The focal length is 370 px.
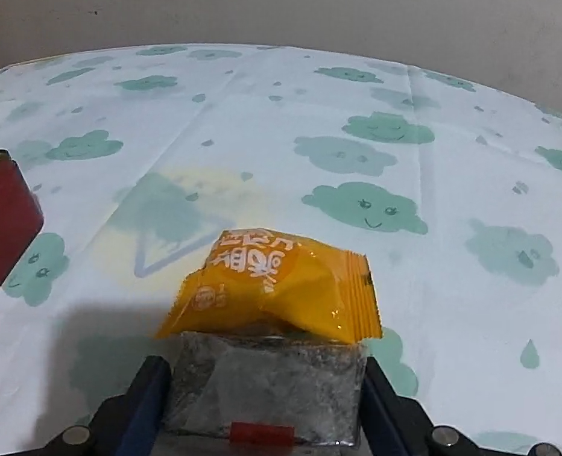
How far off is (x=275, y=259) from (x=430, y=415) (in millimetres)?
84

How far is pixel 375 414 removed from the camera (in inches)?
3.42

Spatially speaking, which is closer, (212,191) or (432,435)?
(432,435)

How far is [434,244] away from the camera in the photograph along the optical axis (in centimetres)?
18.2

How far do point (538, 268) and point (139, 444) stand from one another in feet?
0.679

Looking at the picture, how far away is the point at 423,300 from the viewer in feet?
0.512

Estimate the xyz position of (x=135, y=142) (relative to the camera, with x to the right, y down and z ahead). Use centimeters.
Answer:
(-10.5, -6.5, 25.3)

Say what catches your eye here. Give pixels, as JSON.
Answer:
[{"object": "grey-speckled clear snack packet", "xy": [267, 399]}]

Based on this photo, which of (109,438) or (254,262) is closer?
(109,438)

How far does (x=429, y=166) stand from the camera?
0.234m

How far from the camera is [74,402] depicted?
4.61 inches

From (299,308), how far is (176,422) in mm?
53

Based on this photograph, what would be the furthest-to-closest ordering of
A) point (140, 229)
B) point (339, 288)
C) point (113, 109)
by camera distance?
point (113, 109)
point (140, 229)
point (339, 288)

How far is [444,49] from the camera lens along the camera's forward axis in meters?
0.890

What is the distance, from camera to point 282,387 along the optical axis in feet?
0.318

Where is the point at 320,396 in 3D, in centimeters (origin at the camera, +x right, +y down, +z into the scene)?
(1.1, 4.6, 9.5)

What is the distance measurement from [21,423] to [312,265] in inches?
5.33

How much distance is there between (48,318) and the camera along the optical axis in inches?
5.68
